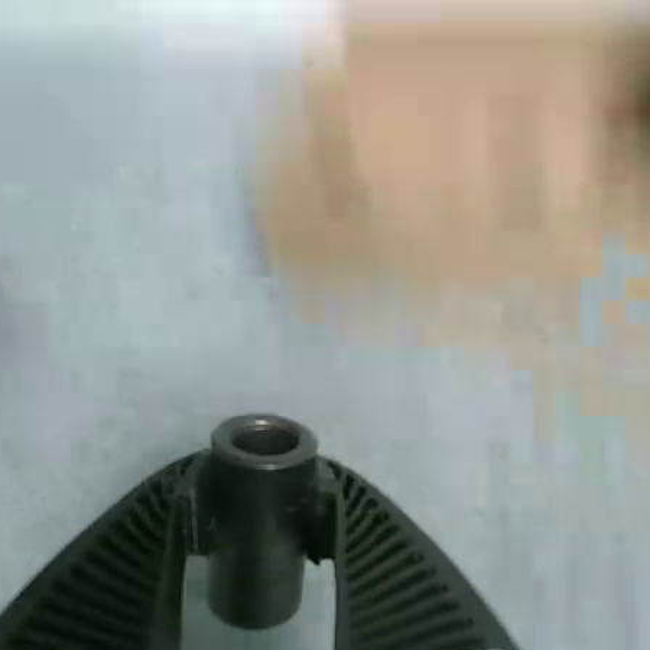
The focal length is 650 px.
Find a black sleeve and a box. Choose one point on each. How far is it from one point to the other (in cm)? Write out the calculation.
Black sleeve: pixel (257, 536), depth ≈ 11.3 cm
Box: pixel (483, 159), depth ≈ 31.3 cm
Offset across the image ≈ 15.6 cm
Depth offset = 31.3 - 11.3 = 20.0 cm
Total distance = √(offset across the image² + depth offset²) = √(15.6² + 20.0²) = 25.4 cm
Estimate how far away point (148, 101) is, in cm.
40.5
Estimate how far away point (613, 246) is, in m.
0.21
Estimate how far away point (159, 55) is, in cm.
44.6
